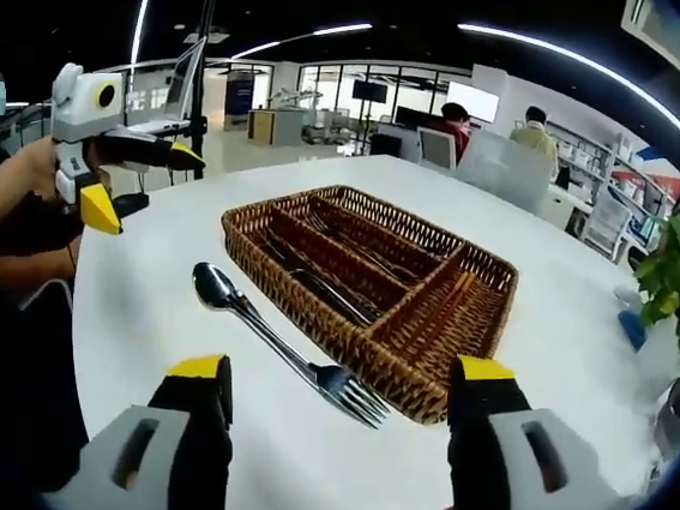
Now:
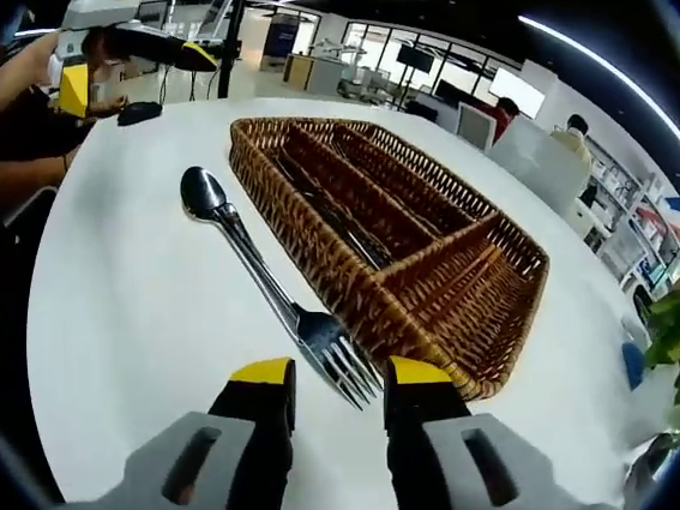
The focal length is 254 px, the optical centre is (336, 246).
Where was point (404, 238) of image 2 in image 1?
[385, 292]
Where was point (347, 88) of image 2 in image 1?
[310, 133]
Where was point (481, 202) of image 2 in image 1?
[448, 237]
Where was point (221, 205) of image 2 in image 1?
[231, 293]
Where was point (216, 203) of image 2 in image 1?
[226, 291]
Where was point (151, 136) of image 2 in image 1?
[146, 228]
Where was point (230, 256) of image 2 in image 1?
[250, 334]
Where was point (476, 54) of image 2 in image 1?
[426, 72]
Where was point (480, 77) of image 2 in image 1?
[434, 93]
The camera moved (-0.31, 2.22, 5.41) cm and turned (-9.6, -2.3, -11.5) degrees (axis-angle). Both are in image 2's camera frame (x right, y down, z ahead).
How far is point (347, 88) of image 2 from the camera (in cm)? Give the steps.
Same point in image 1: (310, 133)
Lens distortion: too large to triangulate
Depth by eye ≈ 447.9 cm
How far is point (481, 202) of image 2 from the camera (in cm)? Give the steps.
Same point in image 1: (448, 237)
Lens distortion: too large to triangulate
Depth by eye ≈ 29.8 cm
